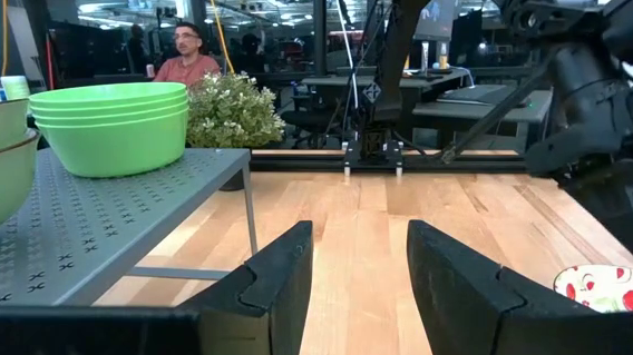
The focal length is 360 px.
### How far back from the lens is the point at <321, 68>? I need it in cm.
145.7 centimeters.

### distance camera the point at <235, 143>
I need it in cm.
61.7 centimeters.

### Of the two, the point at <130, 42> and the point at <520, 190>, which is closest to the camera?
The point at <520, 190>.

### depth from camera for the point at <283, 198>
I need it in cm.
65.6 centimeters.

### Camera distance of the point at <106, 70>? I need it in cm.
315.7 centimeters.

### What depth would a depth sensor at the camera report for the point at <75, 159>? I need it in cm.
28.9 centimeters.

